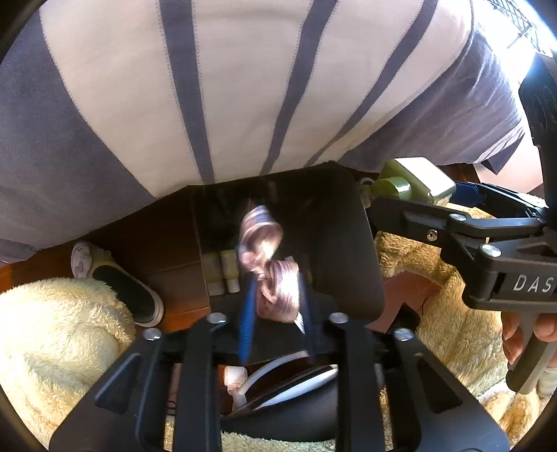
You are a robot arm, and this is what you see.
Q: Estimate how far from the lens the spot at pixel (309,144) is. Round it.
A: 16 cm
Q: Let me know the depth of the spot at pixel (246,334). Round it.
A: 8 cm
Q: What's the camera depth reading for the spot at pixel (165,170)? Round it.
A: 12 cm
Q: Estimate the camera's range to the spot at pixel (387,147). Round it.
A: 19 cm
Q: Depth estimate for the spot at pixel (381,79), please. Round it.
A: 9 cm
